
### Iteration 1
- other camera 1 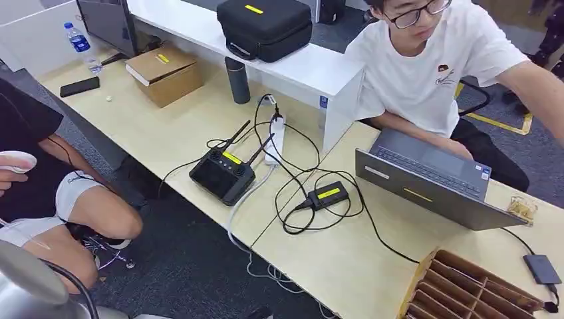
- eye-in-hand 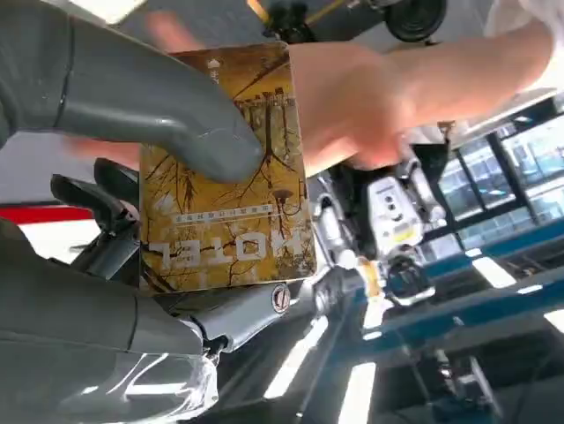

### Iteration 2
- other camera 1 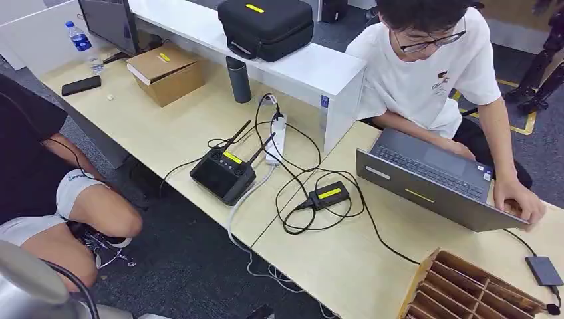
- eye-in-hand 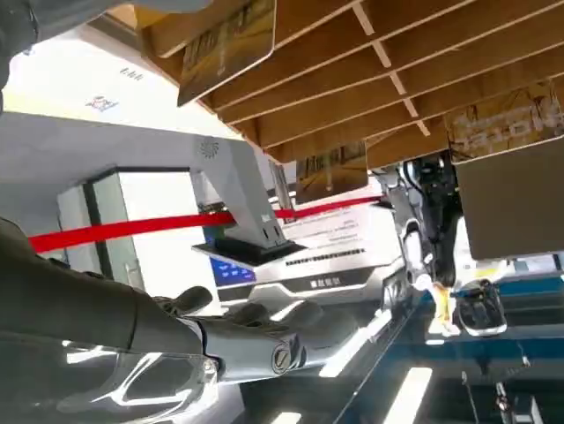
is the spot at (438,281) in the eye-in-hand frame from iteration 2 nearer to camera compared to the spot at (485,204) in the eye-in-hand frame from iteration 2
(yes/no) no
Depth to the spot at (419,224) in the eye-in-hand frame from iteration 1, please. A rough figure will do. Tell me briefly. Looks like 6 ft.
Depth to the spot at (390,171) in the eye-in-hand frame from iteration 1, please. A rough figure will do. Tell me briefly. Around 6 ft.
